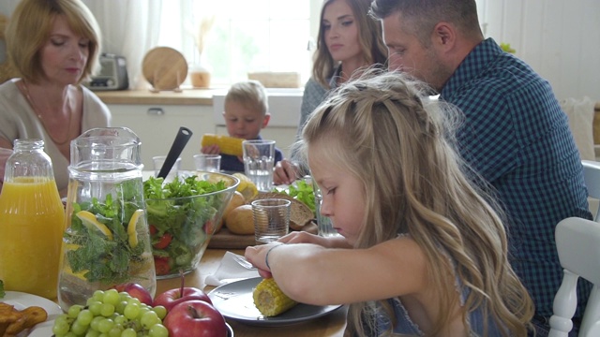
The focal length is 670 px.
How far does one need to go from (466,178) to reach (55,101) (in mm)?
1768

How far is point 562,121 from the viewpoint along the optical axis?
4.88ft

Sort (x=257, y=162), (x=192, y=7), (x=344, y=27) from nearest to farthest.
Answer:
(x=257, y=162)
(x=344, y=27)
(x=192, y=7)

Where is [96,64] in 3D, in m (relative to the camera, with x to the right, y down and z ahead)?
(-0.77, -0.39, 2.53)

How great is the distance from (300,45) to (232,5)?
518mm

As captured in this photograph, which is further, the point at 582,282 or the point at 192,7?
the point at 192,7

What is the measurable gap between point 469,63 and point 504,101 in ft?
0.60

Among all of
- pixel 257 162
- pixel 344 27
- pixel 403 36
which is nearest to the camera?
pixel 403 36

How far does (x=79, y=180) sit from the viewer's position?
3.42ft

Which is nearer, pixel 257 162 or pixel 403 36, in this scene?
pixel 403 36

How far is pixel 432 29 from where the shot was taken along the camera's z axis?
62.2 inches

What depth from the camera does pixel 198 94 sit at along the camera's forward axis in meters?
4.05

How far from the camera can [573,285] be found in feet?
3.63

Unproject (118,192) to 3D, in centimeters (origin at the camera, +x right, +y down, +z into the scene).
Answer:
(-28, 4, 103)

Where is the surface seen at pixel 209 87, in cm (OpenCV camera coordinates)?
(-58, -52, 435)

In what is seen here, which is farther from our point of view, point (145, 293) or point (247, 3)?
point (247, 3)

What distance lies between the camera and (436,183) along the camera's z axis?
1.04m

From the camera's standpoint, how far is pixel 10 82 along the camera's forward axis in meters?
2.44

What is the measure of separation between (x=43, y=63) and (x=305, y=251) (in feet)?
5.59

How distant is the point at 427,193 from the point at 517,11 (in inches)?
119

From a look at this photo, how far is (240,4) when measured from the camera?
437 centimetres

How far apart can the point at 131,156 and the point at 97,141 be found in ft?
0.35

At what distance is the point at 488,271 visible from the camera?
1049mm
